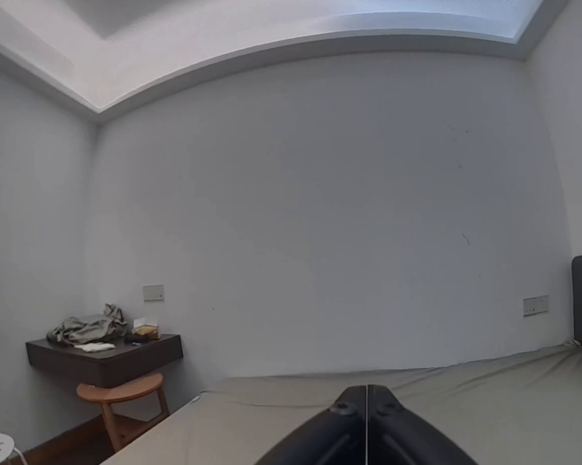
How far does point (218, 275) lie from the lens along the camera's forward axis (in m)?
1.55

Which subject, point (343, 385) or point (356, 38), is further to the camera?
point (356, 38)

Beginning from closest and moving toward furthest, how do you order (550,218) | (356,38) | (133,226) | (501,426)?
1. (501,426)
2. (550,218)
3. (356,38)
4. (133,226)

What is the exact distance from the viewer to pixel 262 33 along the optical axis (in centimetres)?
163.2

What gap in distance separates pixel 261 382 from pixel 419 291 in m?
0.92

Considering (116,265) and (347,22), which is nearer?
(347,22)

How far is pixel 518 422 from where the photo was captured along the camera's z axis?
528 millimetres

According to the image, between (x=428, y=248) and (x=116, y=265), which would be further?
(x=116, y=265)

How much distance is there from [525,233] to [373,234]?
0.84 m

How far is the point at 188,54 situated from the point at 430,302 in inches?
88.16

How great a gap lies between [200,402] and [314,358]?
23.90 inches

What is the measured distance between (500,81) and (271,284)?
1836 millimetres

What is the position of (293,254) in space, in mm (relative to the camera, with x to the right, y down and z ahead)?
(13, 112, 1453)

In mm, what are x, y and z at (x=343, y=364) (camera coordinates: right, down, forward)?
(241, 659, 1307)

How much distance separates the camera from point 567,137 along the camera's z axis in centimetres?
99.9

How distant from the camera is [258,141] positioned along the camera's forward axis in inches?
63.26

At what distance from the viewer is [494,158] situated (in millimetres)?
1242

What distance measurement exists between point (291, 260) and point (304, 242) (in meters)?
0.12

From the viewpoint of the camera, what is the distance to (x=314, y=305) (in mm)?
1388

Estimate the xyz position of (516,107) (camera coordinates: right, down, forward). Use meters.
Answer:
(1.279, -0.816, 1.239)

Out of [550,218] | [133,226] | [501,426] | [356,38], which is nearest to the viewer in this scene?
[501,426]

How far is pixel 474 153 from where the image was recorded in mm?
1278

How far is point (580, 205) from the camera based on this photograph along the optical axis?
0.95 metres
